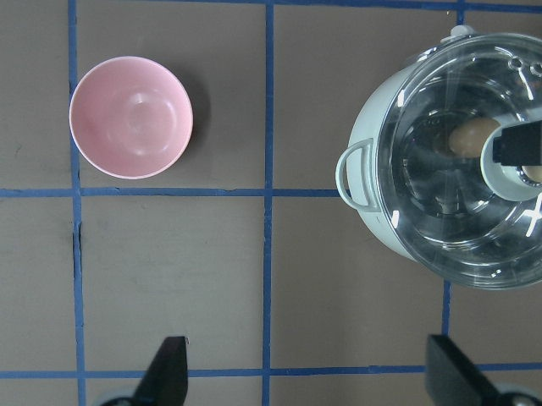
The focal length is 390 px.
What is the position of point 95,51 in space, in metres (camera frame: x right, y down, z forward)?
(-0.220, -0.186, 0.480)

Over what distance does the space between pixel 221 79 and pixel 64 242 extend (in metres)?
0.285

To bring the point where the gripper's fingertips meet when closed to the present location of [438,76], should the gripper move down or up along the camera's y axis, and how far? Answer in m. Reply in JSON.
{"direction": "up", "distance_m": 0.185}

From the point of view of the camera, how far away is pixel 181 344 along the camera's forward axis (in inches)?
5.54

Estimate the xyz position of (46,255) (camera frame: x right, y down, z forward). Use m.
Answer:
(-0.289, 0.068, 0.494)

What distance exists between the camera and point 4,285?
0.494m

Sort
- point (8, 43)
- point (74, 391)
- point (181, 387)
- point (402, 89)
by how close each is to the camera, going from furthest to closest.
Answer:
point (74, 391) → point (8, 43) → point (402, 89) → point (181, 387)

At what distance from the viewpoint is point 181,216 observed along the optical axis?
499 mm

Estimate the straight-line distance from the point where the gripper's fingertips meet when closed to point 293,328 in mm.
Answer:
371

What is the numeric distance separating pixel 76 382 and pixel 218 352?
188mm

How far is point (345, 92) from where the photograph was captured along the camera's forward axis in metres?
0.498

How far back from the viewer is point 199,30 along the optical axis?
0.484 metres

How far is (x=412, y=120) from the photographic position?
43.2cm

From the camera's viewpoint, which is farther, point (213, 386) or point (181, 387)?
point (213, 386)

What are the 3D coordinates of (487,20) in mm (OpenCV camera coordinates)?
(273, -233, 500)

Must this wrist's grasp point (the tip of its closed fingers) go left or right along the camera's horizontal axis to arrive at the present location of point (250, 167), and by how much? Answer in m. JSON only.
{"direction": "left", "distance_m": 0.043}

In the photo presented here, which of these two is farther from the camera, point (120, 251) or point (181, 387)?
point (120, 251)

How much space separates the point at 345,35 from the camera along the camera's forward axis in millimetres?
493

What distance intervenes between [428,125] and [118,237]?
1.314ft

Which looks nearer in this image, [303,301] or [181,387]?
[181,387]

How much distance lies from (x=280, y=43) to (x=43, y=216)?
36.8 centimetres

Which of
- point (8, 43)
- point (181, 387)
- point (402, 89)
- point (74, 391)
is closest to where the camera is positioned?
point (181, 387)

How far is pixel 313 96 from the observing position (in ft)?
1.628

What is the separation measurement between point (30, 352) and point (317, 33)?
0.547 m

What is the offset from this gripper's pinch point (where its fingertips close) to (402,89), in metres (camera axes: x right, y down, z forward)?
(0.109, -0.165, 0.208)

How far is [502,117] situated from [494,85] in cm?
4.5

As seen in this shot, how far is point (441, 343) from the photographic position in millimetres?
135
